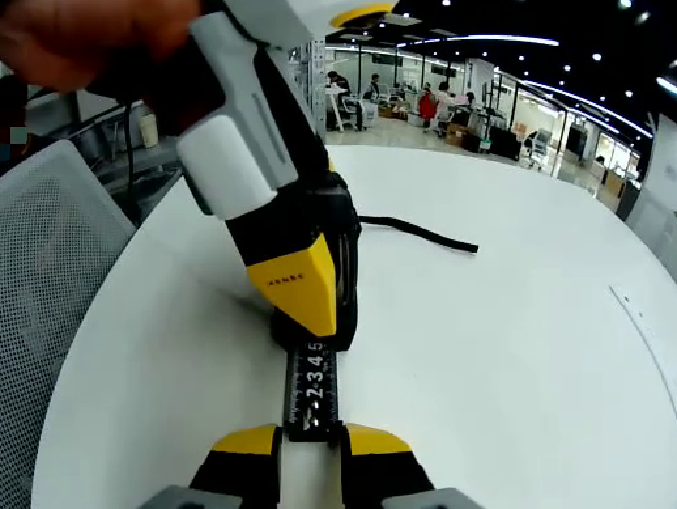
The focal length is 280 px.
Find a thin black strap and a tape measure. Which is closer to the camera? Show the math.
Thin black strap: pixel (390, 221), depth ≈ 25.9 cm
Tape measure: pixel (311, 403), depth ≈ 12.3 cm
Comparison: 12.3 < 25.9
Closer to the camera: tape measure
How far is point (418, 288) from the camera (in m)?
0.198
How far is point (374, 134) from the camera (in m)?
3.675
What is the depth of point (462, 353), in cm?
15.5
